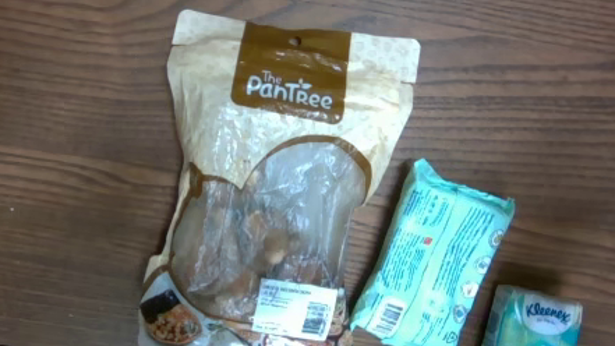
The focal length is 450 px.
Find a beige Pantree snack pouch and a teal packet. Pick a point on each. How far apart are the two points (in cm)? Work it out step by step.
Beige Pantree snack pouch: at (293, 98), depth ≈ 28.0 cm
Teal packet: at (452, 219), depth ≈ 29.2 cm
Offset across the image ≈ 12.9 cm
Depth offset = 29.2 − 28.0 = 1.2 cm
Straight-line distance = √(offset across the image² + depth offset²) = √(12.9² + 1.2²) = 13.0 cm
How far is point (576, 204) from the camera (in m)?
0.323
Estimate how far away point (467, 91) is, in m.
0.312
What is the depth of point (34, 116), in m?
0.304
